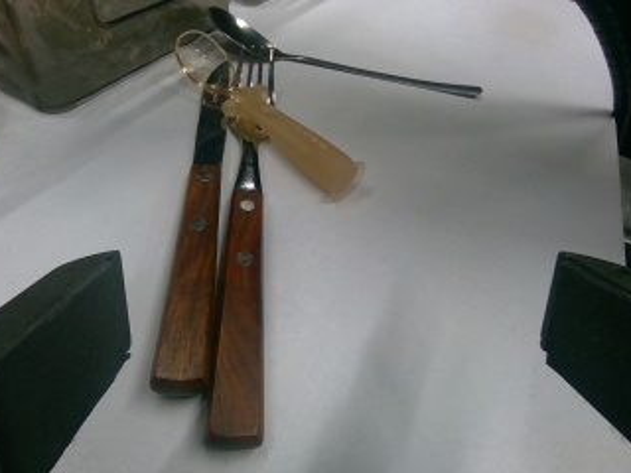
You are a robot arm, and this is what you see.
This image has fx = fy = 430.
The straight-line distance between the beige-handled utensil near (302, 144) and the wooden-handled knife near (196, 267) is 3 inches.
The point at (470, 296) appears at a camera distance of 7 inches.
Between the metal spoon near (351, 67) and the beige-handled utensil near (302, 144), the more distant from the lens is the metal spoon.
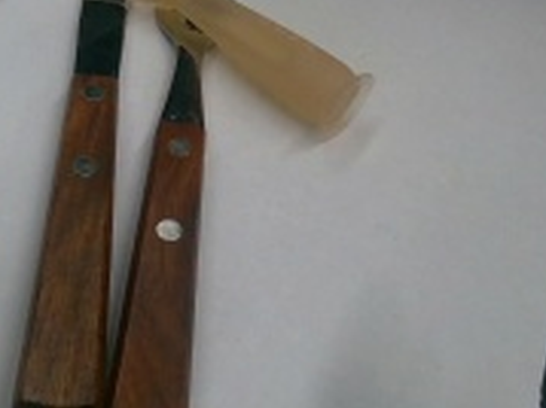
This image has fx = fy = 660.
The straight-line distance between the wooden-handled knife near (74, 242) and the wooden-handled fork near (160, 333) is 1 inch.
The point at (187, 165) appears at a camera distance of 6 inches.
Between the point at (279, 175) and the point at (468, 366), the more distant from the lens is the point at (279, 175).
